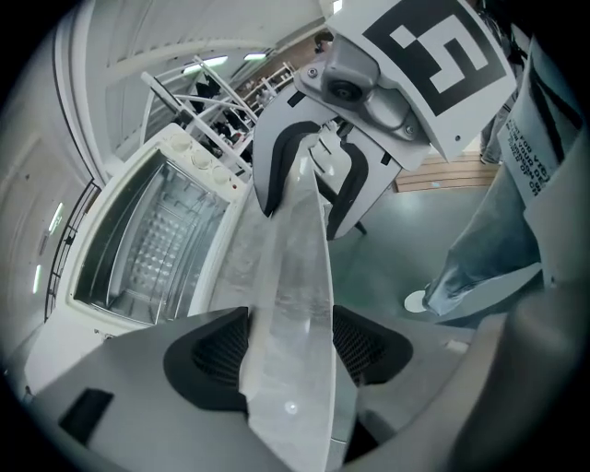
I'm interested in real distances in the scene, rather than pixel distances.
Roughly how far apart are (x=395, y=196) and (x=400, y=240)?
1.212ft

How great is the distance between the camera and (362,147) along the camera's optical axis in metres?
0.078

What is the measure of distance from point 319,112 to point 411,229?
982 millimetres

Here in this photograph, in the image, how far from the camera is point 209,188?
0.962 feet

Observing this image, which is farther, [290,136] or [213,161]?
[213,161]

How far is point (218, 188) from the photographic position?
30.5cm

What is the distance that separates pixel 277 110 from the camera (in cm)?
7.1

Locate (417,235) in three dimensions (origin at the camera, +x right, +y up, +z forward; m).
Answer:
(0.757, 0.019, 0.689)

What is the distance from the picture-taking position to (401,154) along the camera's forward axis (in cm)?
7.2

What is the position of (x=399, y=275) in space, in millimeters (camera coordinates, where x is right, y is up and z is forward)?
(591, -203, 654)

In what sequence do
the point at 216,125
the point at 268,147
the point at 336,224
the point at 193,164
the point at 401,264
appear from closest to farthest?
the point at 268,147
the point at 336,224
the point at 193,164
the point at 401,264
the point at 216,125

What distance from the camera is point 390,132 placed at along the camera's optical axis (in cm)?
6.5

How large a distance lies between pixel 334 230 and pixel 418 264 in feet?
2.753

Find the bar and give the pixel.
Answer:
(289, 277)

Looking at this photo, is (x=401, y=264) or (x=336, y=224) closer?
(x=336, y=224)

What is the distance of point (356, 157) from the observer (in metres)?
0.088

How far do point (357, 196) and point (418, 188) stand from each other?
1202mm

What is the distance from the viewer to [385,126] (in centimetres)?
6.3
